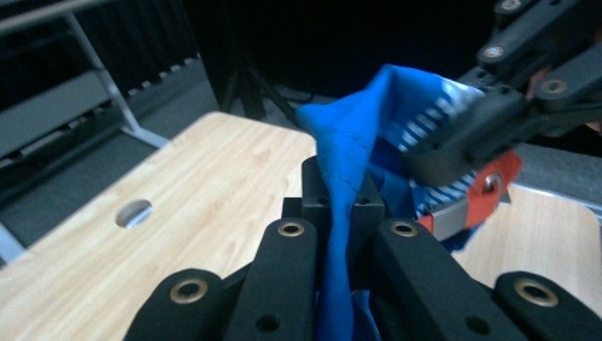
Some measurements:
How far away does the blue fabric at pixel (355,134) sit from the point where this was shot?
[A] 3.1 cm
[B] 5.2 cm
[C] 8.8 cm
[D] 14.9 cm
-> [C]
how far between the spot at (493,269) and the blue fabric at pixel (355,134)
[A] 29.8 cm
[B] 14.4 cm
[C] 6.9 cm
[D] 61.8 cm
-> [A]
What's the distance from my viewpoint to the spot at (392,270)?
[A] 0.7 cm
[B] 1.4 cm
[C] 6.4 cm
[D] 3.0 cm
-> [C]
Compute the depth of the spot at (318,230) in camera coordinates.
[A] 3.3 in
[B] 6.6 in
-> [A]
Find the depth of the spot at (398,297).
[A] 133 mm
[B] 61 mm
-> [B]
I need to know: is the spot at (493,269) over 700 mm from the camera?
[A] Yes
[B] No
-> [B]
